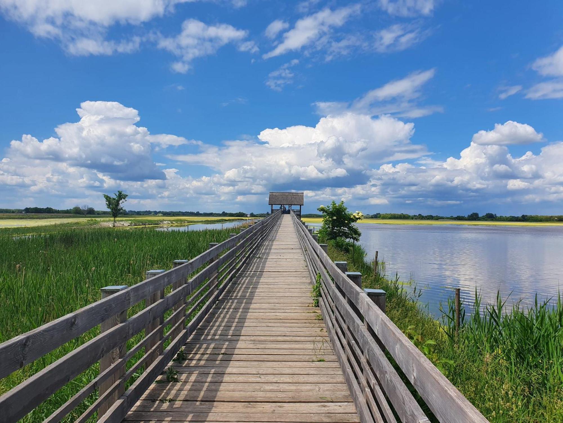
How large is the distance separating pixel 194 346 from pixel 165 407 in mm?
1541

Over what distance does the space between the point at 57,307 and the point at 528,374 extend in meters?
8.08

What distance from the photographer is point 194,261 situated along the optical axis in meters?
5.25

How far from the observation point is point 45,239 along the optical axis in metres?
17.2

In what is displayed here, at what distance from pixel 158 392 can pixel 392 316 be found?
613 centimetres

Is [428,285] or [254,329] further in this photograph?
[428,285]

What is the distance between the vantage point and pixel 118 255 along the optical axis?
11.5m

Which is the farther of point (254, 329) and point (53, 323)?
point (254, 329)

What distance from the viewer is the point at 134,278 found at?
9.03 metres

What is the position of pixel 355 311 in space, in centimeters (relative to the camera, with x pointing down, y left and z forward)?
(131, -97, 438)

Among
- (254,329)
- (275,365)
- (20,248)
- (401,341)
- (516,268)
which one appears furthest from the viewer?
(516,268)

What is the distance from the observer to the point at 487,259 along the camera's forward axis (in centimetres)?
2352

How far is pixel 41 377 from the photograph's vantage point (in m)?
1.99

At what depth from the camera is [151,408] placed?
3271mm

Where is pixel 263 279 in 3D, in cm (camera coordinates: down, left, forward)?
(192, 52, 953)

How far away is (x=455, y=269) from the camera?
19047mm

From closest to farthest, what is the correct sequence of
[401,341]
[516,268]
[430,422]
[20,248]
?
[430,422] < [401,341] < [20,248] < [516,268]

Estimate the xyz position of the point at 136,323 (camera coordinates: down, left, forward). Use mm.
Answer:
(1098, 1417, 3268)

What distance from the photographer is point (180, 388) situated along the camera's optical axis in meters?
3.67

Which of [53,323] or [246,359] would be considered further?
[246,359]

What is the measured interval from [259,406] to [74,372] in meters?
1.79

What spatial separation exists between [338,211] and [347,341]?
59.6 ft

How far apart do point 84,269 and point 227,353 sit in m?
7.55
